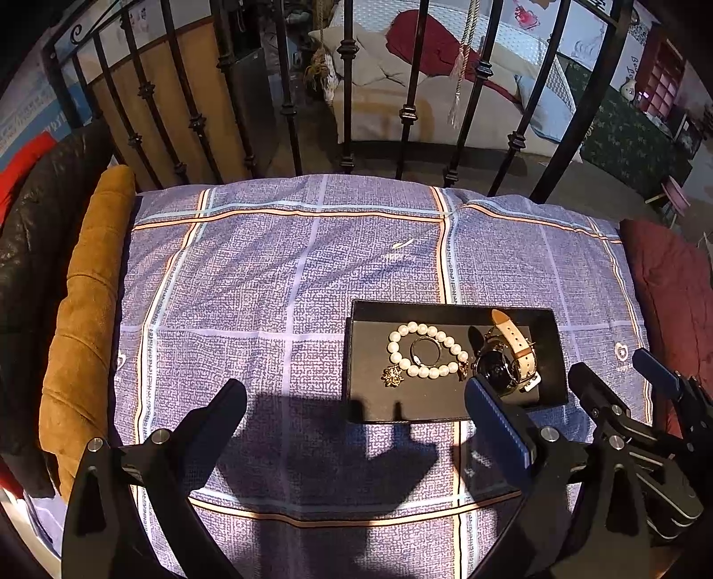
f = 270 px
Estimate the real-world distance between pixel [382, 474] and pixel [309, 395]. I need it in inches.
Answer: 3.6
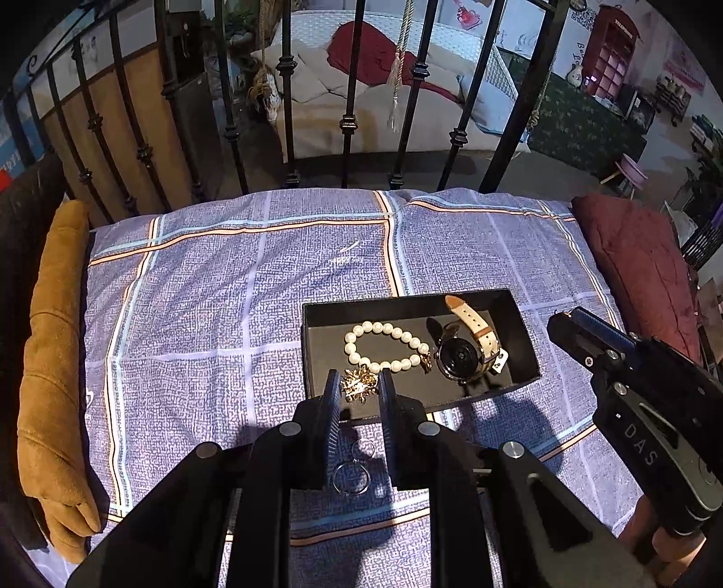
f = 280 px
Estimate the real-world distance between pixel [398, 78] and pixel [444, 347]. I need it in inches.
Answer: 18.0
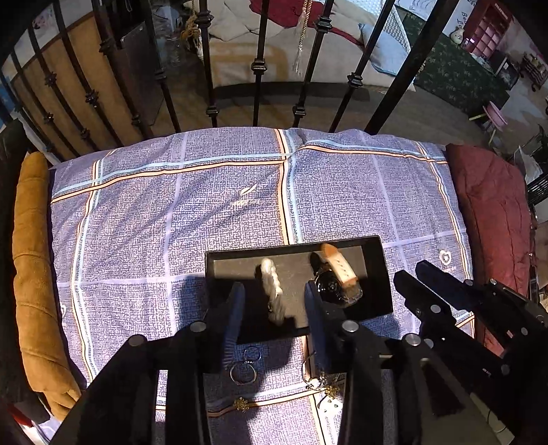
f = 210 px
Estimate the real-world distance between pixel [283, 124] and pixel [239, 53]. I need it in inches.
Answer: 17.6
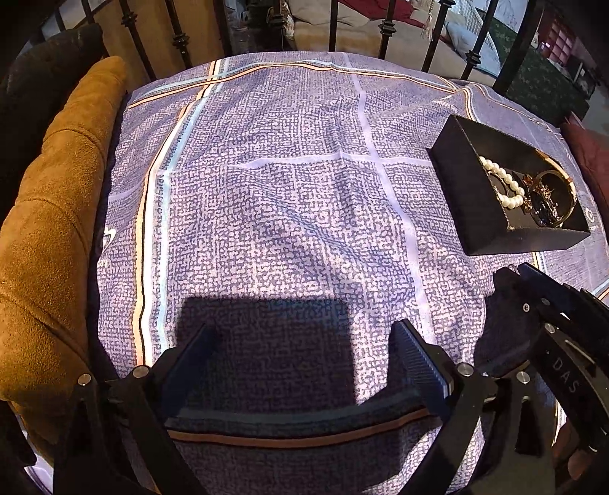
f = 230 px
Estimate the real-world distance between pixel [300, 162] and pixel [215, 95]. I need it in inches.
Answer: 5.2
